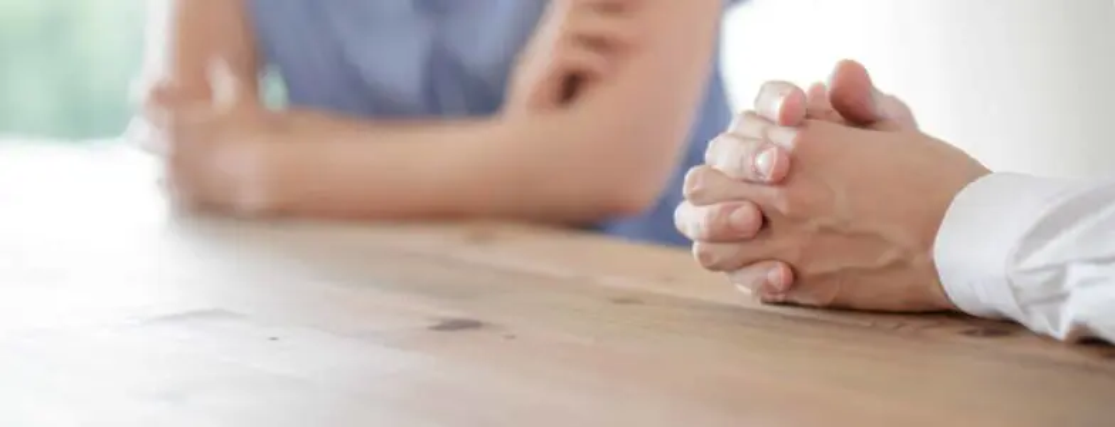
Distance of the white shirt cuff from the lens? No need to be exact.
around 116 centimeters

